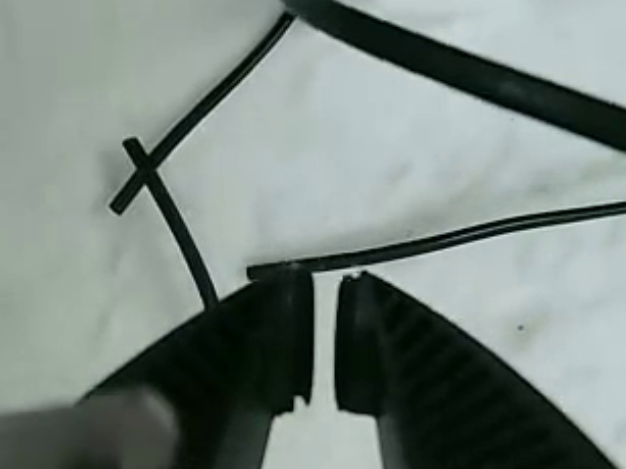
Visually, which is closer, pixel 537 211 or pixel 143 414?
pixel 143 414

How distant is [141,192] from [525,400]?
18.8cm

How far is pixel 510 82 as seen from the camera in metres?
0.116

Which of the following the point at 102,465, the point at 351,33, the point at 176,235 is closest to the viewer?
the point at 102,465

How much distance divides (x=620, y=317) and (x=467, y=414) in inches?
7.00

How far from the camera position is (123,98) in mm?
277

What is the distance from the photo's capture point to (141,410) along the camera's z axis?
102 millimetres

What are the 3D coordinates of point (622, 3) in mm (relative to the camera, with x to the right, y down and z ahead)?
(94, -70, 270)

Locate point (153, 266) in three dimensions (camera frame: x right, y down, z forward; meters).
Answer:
(-0.047, 0.009, 0.275)

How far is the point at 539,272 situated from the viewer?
0.268 m

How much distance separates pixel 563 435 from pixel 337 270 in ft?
0.567

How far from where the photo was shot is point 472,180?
0.270 m

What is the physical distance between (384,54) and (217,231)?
0.153m

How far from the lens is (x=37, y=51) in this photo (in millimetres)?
278

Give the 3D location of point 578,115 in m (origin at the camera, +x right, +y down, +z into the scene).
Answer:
(0.033, -0.015, 0.112)

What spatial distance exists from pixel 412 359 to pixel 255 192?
0.536 feet

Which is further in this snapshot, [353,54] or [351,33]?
[353,54]

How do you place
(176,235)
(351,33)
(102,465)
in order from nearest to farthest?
(102,465)
(351,33)
(176,235)

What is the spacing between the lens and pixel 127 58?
0.908ft

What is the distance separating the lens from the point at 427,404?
10.7cm

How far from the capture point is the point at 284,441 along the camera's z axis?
0.271 metres

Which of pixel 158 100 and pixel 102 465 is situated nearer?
pixel 102 465

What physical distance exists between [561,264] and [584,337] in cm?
2.2
